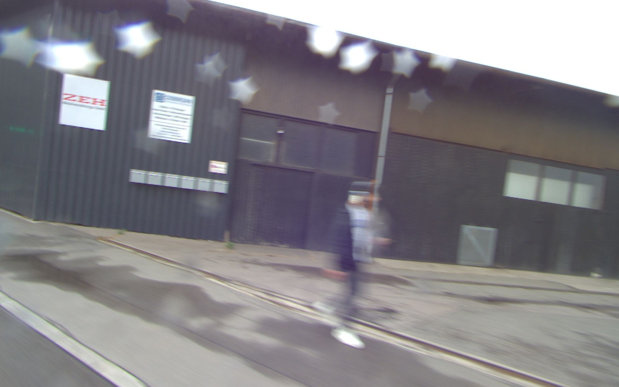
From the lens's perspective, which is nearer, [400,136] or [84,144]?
[84,144]

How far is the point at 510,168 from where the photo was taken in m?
11.6

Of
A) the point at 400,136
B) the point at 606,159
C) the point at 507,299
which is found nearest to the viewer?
the point at 507,299

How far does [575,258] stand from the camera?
1222 centimetres

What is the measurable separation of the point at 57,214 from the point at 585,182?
696 inches

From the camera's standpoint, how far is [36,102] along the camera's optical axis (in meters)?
8.84

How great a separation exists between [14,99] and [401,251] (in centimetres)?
1183

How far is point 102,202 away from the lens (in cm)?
890

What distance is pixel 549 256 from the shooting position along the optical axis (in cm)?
1197

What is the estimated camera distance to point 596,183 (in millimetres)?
12803

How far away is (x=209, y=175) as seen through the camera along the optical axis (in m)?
9.42

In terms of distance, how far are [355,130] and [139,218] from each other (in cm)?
651

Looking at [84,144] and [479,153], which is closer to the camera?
[84,144]

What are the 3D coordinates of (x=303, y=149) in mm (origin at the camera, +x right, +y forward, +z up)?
(-169, 10234, 1255)

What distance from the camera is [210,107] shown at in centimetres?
939

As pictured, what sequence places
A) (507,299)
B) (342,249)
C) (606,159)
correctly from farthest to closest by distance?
(606,159), (507,299), (342,249)

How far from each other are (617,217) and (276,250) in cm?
1258

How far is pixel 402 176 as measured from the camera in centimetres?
1067

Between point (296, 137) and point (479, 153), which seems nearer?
point (296, 137)

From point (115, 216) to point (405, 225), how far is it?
8.25 m

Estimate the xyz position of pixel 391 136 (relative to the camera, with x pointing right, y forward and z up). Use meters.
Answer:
(2.51, 10.57, 1.67)

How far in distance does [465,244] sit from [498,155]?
9.91ft

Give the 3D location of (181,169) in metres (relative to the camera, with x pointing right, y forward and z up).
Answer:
(-3.45, 9.29, 0.62)
